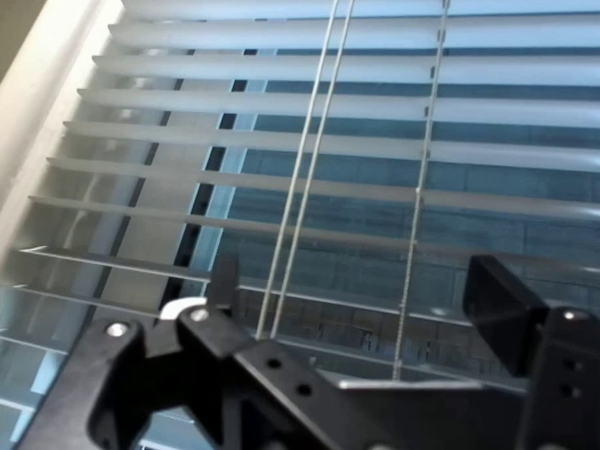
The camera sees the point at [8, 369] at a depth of 8 inches.
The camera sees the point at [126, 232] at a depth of 10 inches.
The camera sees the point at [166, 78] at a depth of 12 inches.
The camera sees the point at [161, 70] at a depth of 11 inches.
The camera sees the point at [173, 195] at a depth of 11 inches.
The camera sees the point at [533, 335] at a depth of 5 inches.
